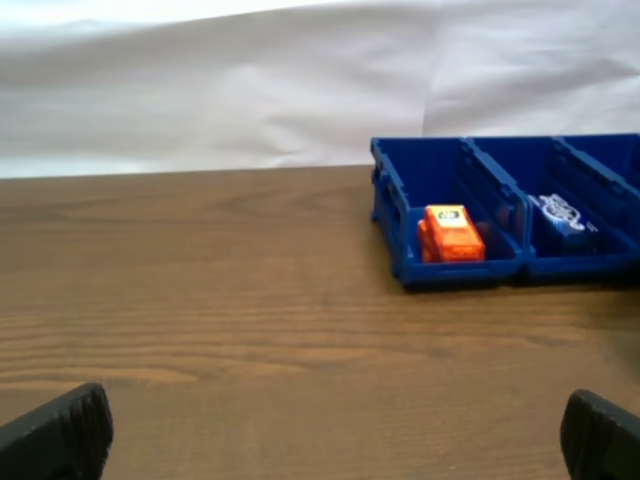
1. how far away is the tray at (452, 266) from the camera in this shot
37.4 cm from the camera.
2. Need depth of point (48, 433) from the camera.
It's 8.1 cm away.
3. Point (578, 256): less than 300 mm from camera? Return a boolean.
False
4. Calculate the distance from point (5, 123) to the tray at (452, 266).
I'd say 53.1 cm.
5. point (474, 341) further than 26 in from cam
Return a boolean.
False
